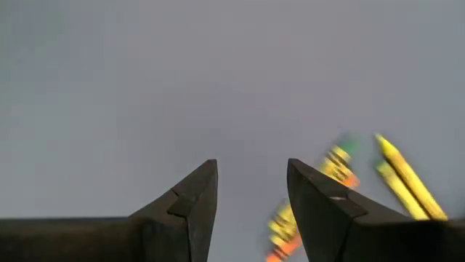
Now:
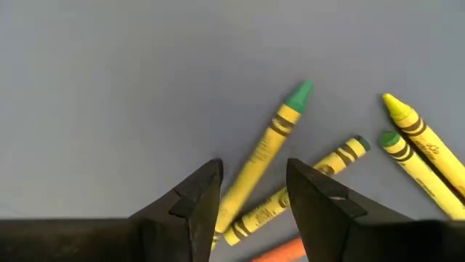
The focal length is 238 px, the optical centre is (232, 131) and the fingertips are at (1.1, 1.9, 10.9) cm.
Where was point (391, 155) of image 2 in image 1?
[381, 174]
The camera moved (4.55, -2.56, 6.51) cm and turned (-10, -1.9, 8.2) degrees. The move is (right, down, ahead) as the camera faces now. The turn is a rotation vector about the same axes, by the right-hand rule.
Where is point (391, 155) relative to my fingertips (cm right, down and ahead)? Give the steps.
Match in image 1: (381, 174)
Lens distortion: small
With the camera's turn undone = (381, 174) rotated by (10, 1.9, -8.2) degrees = (393, 110)
Parallax in y = 110 - 155 = -45 px
Pixels from centre = 110 - 131 = -21 px
Depth = (focal length · move down - pixels from centre · move ahead) / parallax = (238 · (-2.56) - (-21) · 6.51) / (-45) = (-609.28 - (-136.71)) / (-45) = -472.57 / (-45) = 10.5 cm
Right of the camera = (x - centre x) · depth / focal length = (391 - 232) · 10.5 / 238 = 7.0 cm
Down from the camera = (y - centre y) · depth / focal length = (155 - 131) · 10.5 / 238 = 1.1 cm
From the fingertips = (right, down, depth) - fingertips = (7.0, 1.1, 10.5) - (1.1, 1.9, 10.9) = (5.9, -0.8, -0.4) cm
Would the fingertips close on that exact spot? no
